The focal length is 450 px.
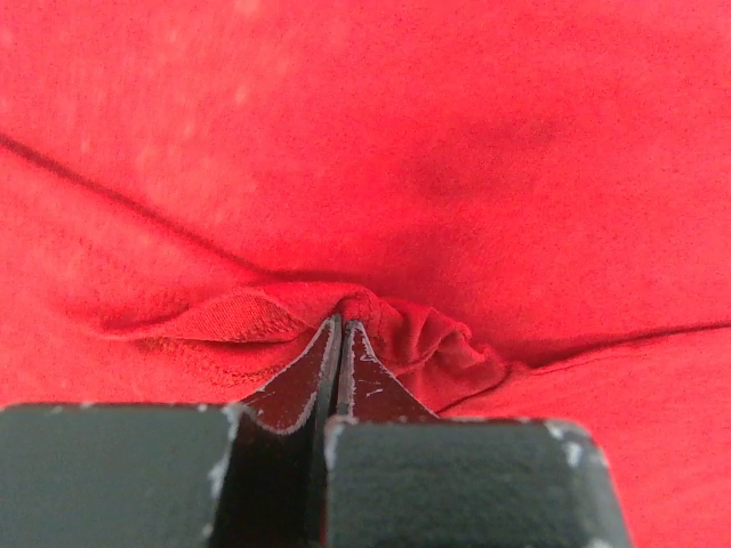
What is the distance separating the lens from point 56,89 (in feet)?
0.436

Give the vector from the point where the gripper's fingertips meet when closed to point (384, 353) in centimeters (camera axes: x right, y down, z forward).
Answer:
(1.4, 1.1, 1.7)

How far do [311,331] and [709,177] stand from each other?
0.164 meters

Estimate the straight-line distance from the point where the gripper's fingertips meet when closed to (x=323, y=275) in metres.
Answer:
0.023

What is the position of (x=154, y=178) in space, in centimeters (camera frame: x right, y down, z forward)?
(-6.7, -3.2, 14.3)

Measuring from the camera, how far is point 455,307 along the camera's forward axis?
170 millimetres

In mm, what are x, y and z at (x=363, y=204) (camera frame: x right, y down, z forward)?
(0, -25, 155)

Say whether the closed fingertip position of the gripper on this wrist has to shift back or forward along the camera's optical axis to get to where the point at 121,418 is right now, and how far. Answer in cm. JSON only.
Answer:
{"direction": "back", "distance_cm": 11.6}

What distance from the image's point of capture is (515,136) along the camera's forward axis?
6.16 inches

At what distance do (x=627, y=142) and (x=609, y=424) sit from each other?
0.390 feet

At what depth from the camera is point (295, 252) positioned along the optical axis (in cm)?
15.7

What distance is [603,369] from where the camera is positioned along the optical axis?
184 millimetres

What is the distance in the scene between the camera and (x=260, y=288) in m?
0.152

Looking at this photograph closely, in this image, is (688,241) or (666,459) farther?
(666,459)

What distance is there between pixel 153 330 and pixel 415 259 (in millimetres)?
94

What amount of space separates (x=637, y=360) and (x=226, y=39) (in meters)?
0.197

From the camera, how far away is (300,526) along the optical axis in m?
0.068

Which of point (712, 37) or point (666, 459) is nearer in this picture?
point (712, 37)

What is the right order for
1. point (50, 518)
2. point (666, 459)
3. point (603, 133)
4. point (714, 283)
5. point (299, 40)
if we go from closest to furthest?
1. point (50, 518)
2. point (299, 40)
3. point (603, 133)
4. point (714, 283)
5. point (666, 459)

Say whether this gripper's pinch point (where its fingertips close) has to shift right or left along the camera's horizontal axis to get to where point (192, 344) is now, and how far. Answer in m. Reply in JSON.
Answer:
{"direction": "left", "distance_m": 0.055}

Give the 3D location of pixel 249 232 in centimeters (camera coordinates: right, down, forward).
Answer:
(-3.9, -1.5, 15.3)

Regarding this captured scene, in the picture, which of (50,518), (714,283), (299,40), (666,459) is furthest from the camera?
(666,459)

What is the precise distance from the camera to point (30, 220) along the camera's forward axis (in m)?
0.141

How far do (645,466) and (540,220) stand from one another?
5.20 inches

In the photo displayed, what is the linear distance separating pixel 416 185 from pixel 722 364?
0.158 m

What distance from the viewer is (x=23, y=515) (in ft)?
0.097

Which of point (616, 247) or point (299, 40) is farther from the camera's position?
point (616, 247)
